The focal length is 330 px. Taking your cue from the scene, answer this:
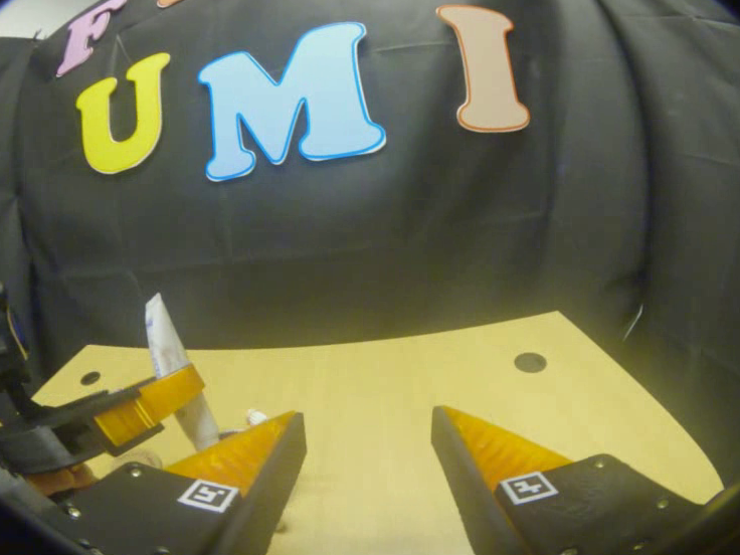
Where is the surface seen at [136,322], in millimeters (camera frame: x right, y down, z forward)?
(-596, 137, 665)

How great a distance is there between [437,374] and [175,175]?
0.65 metres

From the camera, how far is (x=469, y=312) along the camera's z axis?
24.30 inches

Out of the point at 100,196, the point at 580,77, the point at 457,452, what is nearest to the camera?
the point at 457,452

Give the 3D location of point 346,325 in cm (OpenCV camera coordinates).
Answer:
(-4.6, 10.7, 63.0)

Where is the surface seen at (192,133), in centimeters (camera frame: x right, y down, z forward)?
(-36.0, -32.9, 52.4)

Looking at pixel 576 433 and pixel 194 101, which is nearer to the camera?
pixel 576 433

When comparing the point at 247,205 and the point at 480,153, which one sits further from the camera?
the point at 247,205

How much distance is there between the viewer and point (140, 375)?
0.48 metres

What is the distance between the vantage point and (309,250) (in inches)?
22.83

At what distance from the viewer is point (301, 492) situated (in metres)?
0.28

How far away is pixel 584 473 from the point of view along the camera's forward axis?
63mm

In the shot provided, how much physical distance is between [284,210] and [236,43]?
438 mm

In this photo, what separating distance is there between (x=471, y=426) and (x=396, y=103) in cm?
54.2

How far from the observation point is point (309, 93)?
1.583 feet

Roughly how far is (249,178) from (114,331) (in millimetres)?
631

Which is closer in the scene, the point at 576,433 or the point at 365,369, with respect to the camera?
the point at 576,433

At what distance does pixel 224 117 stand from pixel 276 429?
624 millimetres

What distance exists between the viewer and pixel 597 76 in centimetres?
41.7

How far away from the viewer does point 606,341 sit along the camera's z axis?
2.054ft

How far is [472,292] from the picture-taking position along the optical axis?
1.976 feet

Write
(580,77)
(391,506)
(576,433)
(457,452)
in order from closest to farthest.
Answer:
1. (457,452)
2. (391,506)
3. (576,433)
4. (580,77)

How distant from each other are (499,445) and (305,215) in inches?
20.64
